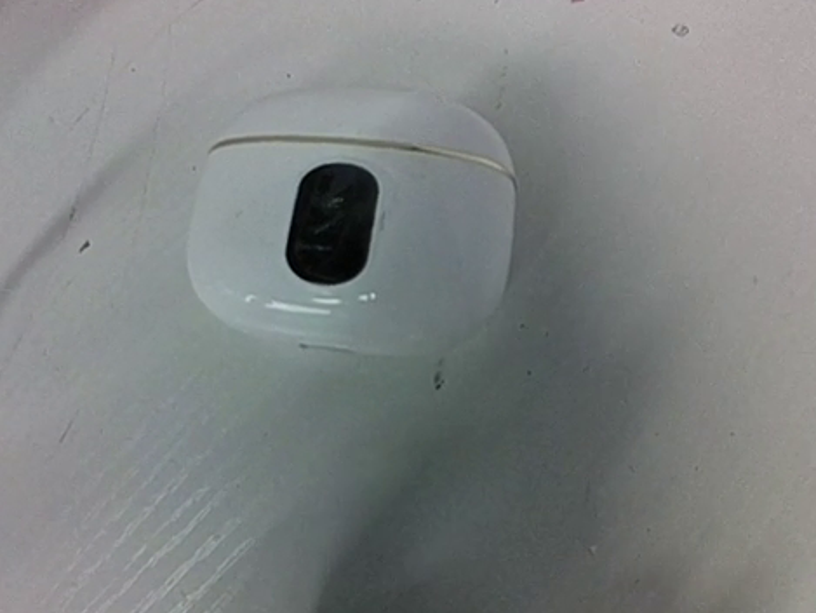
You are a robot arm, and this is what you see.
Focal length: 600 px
| the charging case @ column 355, row 209 aperture needed | 5 cm |
| the charging case @ column 355, row 209 depth estimate | 9 cm |
